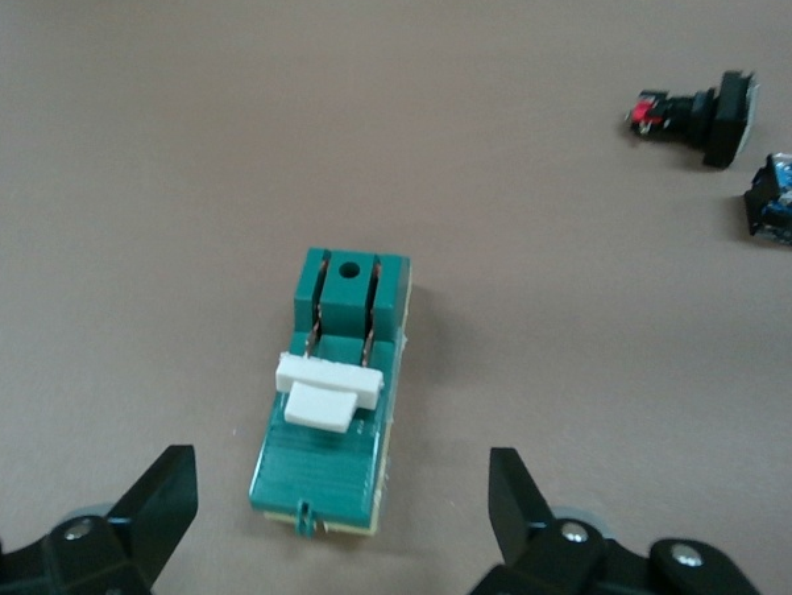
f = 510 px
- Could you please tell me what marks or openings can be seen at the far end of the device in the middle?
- It has a round dark hole between two long dark slots.
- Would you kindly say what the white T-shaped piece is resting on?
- On the teal device
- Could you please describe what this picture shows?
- A teal switch-like device with a white handle lies on a plain greyish-brown surface, with two small dark components at the upper right and black gripper fingers at the bottom corners.
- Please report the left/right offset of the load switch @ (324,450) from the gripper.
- left by 0.8 cm
